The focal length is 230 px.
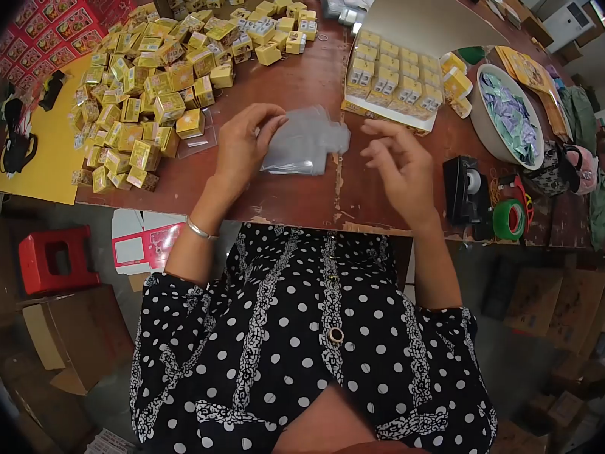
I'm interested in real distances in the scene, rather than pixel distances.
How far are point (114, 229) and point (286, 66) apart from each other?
95.1 cm

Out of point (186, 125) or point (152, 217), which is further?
point (152, 217)

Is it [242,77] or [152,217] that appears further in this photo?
[152,217]

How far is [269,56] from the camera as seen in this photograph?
0.402 meters

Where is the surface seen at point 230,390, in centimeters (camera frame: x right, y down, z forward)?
(-6.6, 14.8, 16.7)

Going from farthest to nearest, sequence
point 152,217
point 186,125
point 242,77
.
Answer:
point 152,217, point 242,77, point 186,125

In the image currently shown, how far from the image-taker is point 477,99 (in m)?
0.389

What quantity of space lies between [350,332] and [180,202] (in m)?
0.377

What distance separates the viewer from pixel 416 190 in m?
0.252

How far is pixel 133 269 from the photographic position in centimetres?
78.9

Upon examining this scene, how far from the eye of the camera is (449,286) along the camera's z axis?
307 millimetres

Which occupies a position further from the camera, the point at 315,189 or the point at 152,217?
the point at 152,217

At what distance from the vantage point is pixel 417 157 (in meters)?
0.238

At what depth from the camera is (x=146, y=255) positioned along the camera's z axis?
0.804 metres

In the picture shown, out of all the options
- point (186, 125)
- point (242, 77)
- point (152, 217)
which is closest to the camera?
point (186, 125)

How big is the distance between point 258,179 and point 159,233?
0.623 metres

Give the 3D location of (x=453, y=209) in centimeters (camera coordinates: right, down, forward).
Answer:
(32.5, -3.6, 42.7)

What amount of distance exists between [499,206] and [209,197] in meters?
0.640

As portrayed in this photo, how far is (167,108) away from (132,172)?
5.39 inches

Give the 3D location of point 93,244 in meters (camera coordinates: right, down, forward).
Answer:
(-1.139, 0.106, 0.885)

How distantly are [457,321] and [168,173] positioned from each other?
59.5 centimetres

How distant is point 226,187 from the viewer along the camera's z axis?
30.1cm

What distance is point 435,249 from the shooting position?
28.9cm
